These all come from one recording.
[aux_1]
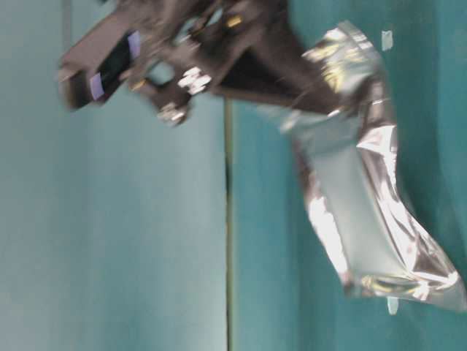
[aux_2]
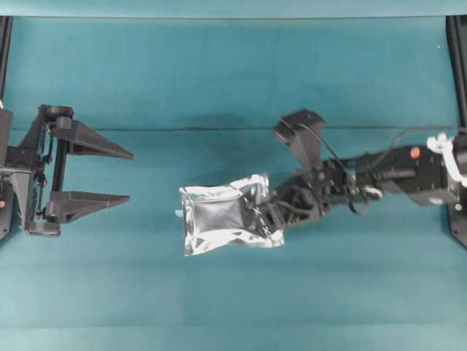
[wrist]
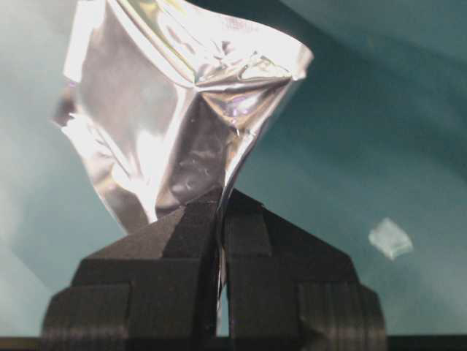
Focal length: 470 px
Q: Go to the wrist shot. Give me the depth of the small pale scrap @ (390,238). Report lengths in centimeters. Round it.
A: ~18 cm
